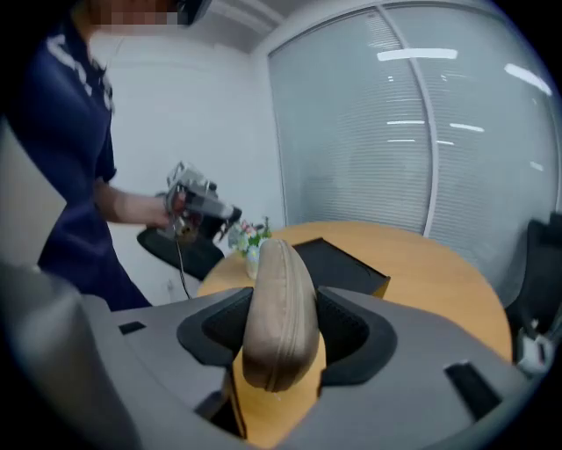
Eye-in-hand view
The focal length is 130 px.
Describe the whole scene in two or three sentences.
A wide-angle view shows a room with a round wooden table, a vase of flowers and dark chairs, with a large glass partition with blinds behind. A person in dark blue stands on the left holding a grey and black device. In the foreground, a gripper holds a beige pouch-like object with a zip or seam along it.
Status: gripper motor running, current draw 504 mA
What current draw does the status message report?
504 mA
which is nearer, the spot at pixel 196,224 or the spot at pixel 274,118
the spot at pixel 196,224
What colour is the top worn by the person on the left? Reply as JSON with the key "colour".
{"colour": "dark blue"}
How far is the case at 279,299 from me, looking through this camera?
about 90 millimetres
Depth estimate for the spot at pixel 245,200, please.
about 1174 millimetres
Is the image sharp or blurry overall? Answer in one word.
Blurry
